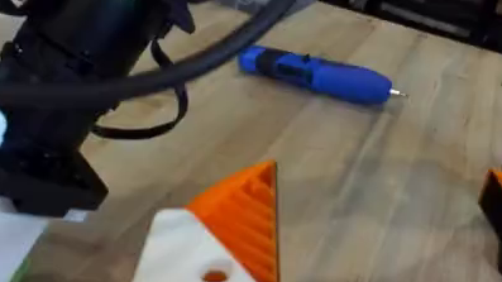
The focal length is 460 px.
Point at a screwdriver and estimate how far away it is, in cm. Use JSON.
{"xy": [314, 71], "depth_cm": 59.9}
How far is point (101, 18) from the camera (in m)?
0.225
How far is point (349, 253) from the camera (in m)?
0.388
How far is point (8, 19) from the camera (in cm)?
54.9
